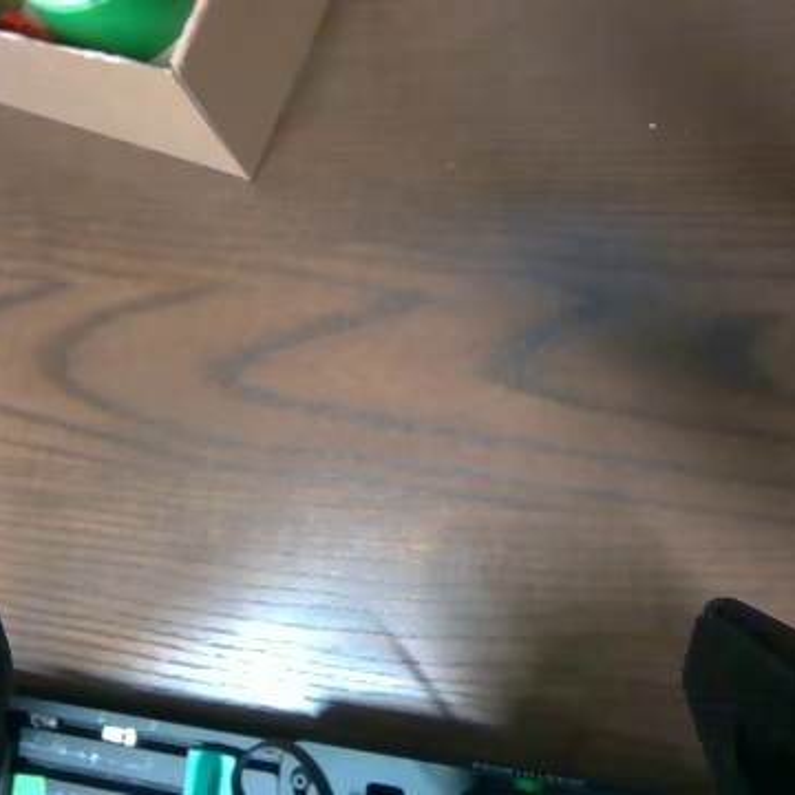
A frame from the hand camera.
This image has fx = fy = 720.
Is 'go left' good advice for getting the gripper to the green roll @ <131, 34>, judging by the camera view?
yes
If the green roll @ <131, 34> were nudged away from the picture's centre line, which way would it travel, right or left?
left
